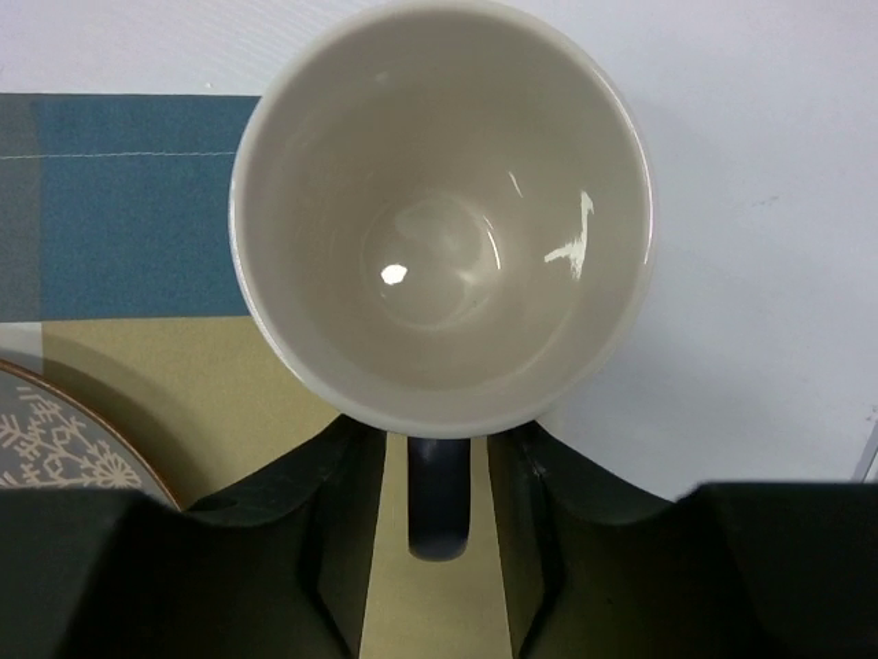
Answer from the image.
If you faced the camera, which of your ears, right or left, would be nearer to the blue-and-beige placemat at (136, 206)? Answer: right
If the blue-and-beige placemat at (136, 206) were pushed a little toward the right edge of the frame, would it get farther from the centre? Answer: no
